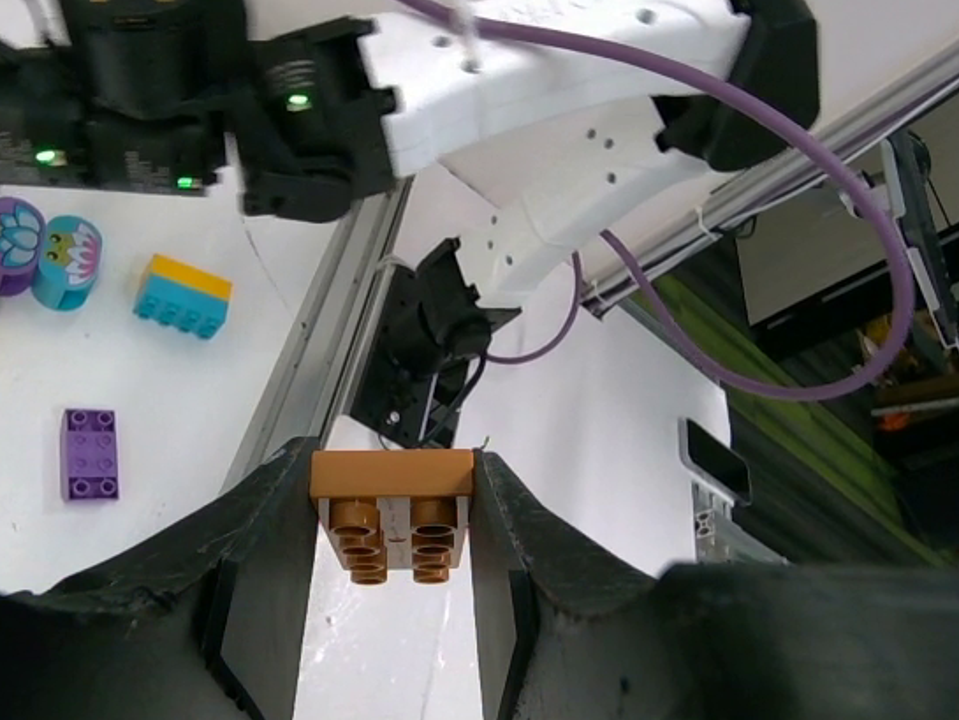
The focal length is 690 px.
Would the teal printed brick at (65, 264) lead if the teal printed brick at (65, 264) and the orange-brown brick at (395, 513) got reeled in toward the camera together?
no
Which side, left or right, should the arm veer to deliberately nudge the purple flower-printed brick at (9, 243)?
left
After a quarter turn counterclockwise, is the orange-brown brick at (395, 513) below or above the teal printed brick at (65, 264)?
above
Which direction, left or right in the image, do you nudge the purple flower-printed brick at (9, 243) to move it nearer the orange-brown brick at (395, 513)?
right
